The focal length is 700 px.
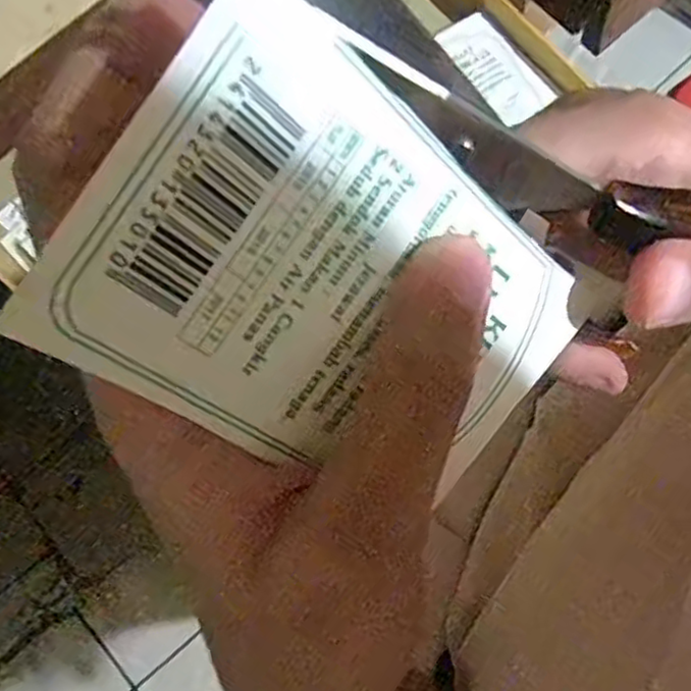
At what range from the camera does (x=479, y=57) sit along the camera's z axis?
38.4 centimetres

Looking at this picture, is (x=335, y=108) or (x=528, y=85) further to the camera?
(x=528, y=85)

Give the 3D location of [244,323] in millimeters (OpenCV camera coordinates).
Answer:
(-15, -3, 108)

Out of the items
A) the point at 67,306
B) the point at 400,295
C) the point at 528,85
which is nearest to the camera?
the point at 67,306

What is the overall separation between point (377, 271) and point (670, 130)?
3.06 inches

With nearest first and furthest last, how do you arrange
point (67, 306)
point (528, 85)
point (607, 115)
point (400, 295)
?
point (67, 306) < point (400, 295) < point (607, 115) < point (528, 85)

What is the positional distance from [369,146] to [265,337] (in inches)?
1.29

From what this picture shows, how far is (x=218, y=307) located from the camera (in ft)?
0.348

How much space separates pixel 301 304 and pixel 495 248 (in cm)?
3.6

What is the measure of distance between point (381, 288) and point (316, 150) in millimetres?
24

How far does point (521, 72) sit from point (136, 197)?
33.6 cm

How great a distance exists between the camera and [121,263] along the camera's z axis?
9.8 cm

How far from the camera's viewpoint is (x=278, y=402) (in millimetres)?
115

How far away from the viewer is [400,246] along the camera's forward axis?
4.55 inches

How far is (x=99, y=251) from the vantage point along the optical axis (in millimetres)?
97

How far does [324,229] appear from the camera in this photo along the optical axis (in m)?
0.110

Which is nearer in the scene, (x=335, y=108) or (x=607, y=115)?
(x=335, y=108)

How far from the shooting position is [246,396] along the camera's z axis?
11.2cm

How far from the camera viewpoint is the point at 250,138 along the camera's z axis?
3.99 inches

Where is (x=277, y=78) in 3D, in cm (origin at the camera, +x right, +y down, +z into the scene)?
(-0.9, -3.6, 10.1)

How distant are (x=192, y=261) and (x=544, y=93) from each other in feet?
1.089

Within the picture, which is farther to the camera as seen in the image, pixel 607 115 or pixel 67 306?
pixel 607 115

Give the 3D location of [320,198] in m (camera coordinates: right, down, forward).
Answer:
(-0.003, -0.022, 0.108)
